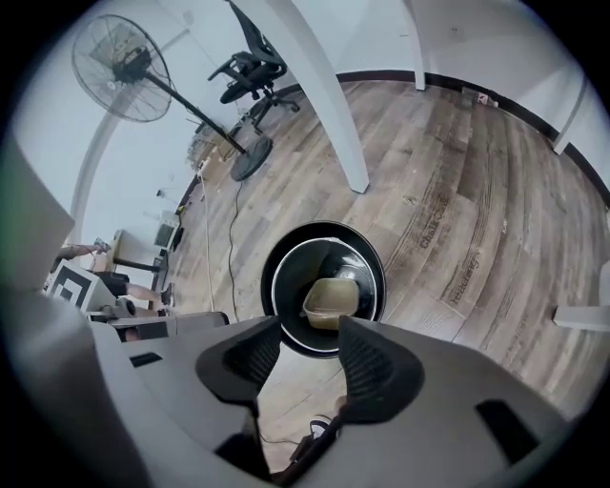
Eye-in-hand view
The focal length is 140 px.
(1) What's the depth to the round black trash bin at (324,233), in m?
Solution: 0.261 m.
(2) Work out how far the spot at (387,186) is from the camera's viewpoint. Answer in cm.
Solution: 47.7 cm.
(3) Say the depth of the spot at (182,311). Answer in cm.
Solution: 103.6 cm.
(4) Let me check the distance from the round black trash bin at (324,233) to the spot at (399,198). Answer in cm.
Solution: 37.9 cm.
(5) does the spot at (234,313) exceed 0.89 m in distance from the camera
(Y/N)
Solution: N.
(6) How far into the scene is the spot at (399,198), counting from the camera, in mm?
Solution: 444 mm.
